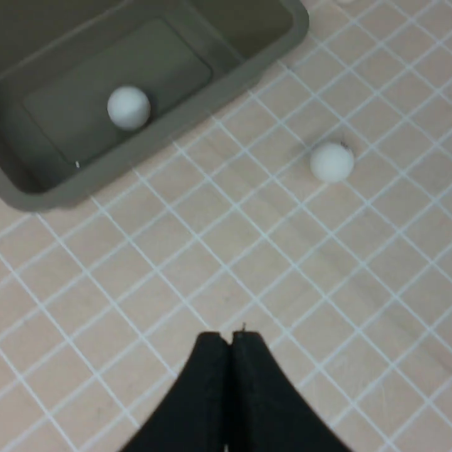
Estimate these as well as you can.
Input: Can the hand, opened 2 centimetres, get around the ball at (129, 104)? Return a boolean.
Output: False
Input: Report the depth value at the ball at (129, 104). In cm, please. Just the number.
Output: 52.4
